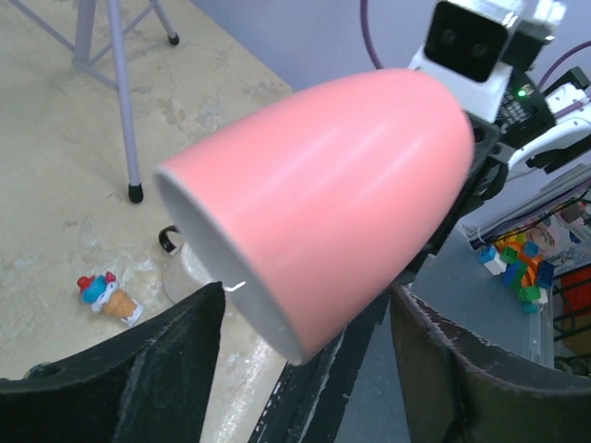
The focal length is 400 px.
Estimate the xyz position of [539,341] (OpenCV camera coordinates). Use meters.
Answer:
(0.570, 0.279, 0.873)

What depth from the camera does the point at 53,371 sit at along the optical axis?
0.074 metres

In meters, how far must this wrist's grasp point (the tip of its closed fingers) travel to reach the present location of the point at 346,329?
0.524

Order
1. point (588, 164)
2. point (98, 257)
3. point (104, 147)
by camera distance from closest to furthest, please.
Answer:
point (98, 257)
point (104, 147)
point (588, 164)

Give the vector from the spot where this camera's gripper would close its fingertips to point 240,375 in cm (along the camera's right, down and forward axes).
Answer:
(-7.7, 18.1, 38.9)

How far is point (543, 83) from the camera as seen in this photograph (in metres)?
0.675

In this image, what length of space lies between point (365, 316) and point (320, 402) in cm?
17.0

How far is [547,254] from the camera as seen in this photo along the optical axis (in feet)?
3.284

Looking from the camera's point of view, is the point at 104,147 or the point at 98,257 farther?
the point at 104,147

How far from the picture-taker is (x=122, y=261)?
0.536 meters

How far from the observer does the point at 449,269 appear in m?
0.850

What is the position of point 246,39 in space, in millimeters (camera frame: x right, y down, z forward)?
(-107, -405, 893)

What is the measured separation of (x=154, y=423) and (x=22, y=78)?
664 millimetres

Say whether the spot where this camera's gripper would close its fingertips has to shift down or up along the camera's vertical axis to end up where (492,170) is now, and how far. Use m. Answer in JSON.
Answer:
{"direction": "up", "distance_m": 0.055}

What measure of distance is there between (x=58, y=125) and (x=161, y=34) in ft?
0.965

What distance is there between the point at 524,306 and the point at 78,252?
3.082 feet

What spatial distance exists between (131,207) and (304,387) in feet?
1.162

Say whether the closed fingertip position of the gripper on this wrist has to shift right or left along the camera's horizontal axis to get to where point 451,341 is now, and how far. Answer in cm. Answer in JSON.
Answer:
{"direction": "right", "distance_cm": 3.0}

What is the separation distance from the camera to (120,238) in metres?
0.549

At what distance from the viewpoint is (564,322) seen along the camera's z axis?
7.266ft

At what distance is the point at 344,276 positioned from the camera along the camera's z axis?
0.125 meters

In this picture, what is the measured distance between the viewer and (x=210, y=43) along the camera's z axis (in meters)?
0.826

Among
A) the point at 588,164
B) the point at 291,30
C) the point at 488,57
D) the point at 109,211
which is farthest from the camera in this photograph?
the point at 291,30

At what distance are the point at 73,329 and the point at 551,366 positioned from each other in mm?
932

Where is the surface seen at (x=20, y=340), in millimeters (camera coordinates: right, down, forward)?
(-293, 127, 446)

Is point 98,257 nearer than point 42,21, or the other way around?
point 98,257

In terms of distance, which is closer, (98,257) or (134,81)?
(98,257)
